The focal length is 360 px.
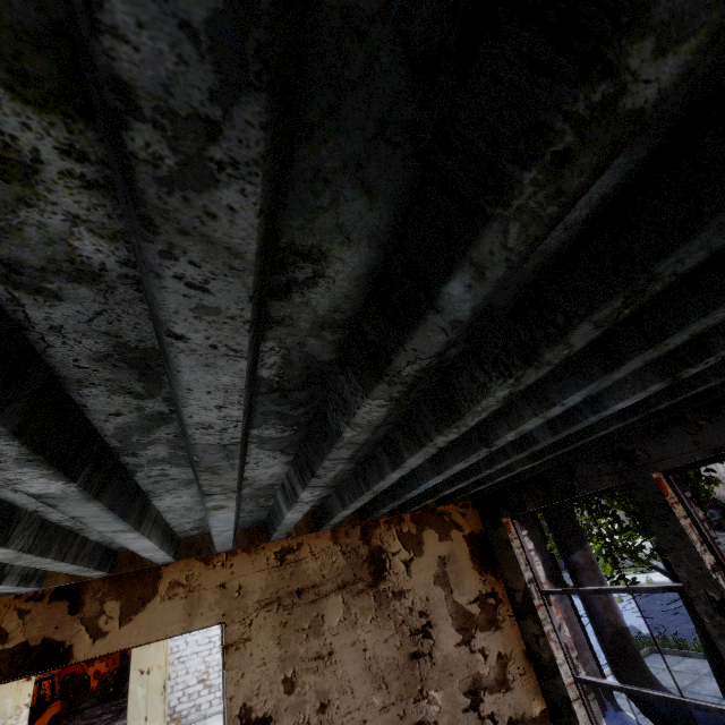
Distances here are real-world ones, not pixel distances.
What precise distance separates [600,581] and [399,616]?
16.9 ft

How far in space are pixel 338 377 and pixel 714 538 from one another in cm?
335

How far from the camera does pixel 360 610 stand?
388 cm

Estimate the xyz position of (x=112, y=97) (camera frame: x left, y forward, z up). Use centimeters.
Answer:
(25, 36, 26)

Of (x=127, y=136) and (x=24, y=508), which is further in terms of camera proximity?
(x=24, y=508)

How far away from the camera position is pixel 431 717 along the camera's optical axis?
358 centimetres

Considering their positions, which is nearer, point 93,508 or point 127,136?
point 127,136

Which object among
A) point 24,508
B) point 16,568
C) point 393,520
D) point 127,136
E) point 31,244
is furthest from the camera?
point 393,520

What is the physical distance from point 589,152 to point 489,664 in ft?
16.8

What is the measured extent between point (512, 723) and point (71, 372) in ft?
17.0

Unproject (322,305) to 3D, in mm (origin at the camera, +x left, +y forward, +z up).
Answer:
(107, 967, 153)

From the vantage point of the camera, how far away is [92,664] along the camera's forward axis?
1179 inches

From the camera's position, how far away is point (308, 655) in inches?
140

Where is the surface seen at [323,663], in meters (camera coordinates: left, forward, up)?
(0.38, 3.55, -2.95)

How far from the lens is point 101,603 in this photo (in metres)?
3.31

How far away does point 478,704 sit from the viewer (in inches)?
148

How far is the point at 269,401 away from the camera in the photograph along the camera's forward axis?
1.39 meters

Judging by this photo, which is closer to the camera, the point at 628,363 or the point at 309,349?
the point at 309,349

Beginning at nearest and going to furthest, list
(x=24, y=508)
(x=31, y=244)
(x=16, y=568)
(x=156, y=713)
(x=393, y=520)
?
1. (x=31, y=244)
2. (x=24, y=508)
3. (x=16, y=568)
4. (x=393, y=520)
5. (x=156, y=713)

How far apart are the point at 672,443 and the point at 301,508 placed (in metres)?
2.82

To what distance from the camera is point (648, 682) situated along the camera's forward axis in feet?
19.8

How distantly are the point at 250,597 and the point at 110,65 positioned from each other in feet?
14.2

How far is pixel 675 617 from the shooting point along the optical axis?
13.5 metres
